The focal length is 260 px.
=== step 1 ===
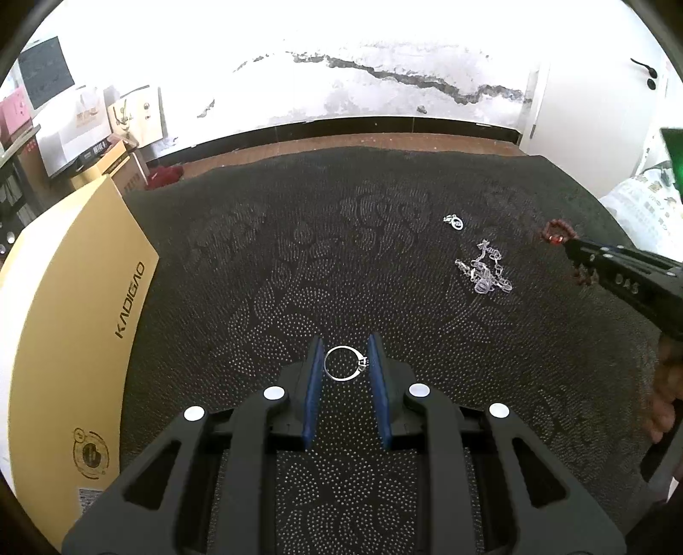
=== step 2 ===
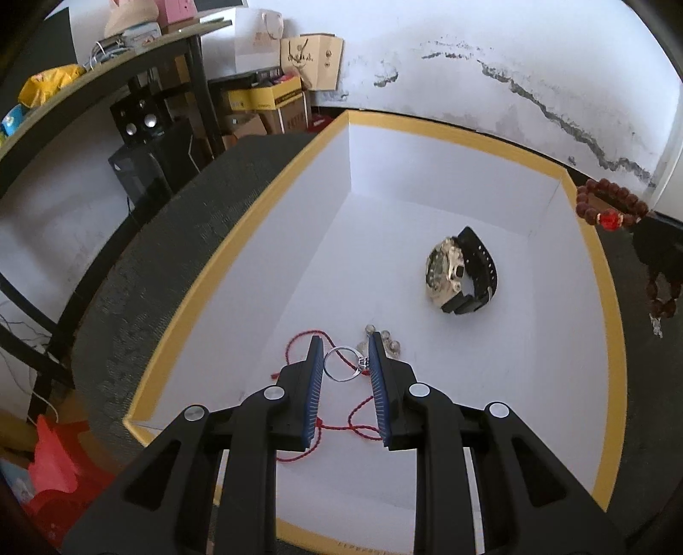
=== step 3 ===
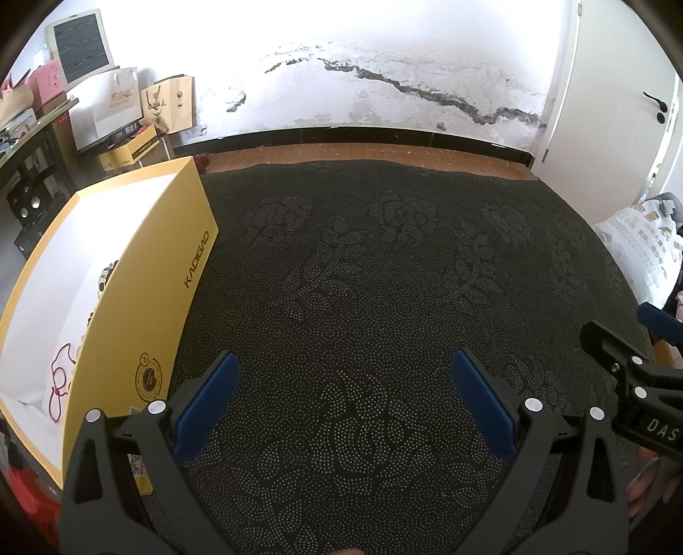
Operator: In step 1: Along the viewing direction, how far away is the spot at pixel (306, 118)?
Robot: approximately 124.0 cm
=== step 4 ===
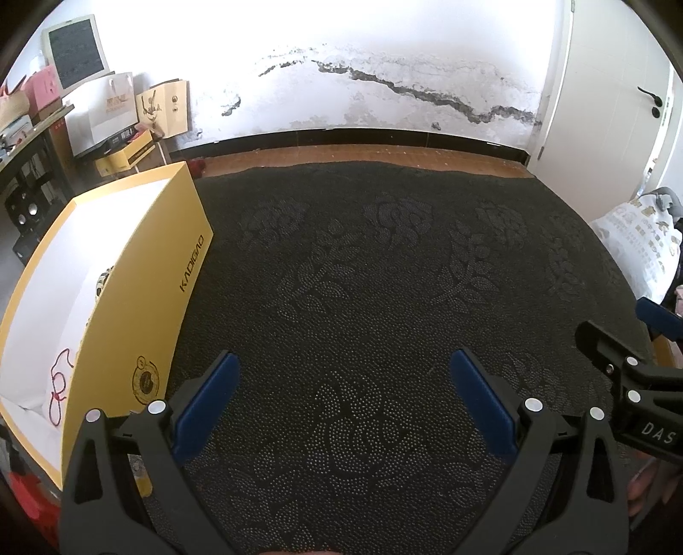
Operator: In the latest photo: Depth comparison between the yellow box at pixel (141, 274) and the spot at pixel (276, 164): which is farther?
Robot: the spot at pixel (276, 164)
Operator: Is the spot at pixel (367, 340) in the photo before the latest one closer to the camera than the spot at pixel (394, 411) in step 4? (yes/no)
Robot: no
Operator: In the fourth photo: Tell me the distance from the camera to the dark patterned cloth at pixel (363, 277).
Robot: approximately 26.1 cm
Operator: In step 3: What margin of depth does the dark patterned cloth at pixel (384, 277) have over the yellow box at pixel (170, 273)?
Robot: approximately 6.5 cm
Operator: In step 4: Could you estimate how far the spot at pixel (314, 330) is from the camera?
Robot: approximately 22.5 cm
